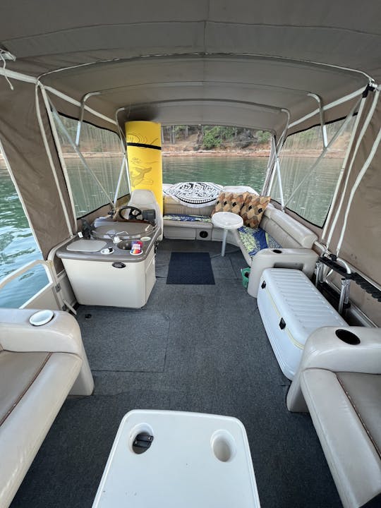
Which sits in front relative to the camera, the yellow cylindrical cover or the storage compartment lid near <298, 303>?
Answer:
the storage compartment lid
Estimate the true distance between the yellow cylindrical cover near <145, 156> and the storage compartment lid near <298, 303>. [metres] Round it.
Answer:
2.4 meters
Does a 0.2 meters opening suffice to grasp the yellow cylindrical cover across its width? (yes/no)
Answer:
no
